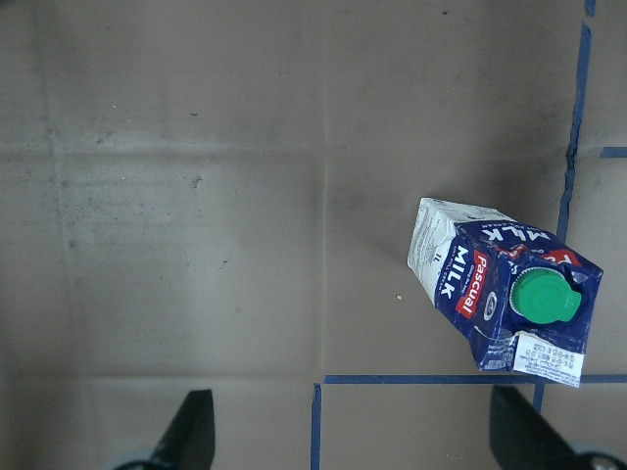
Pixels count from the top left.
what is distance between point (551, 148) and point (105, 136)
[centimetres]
around 42.0 centimetres

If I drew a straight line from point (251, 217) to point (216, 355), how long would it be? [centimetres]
around 15.2 centimetres

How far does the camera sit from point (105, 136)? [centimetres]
around 42.5 centimetres

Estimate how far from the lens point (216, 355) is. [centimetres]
around 47.5 centimetres

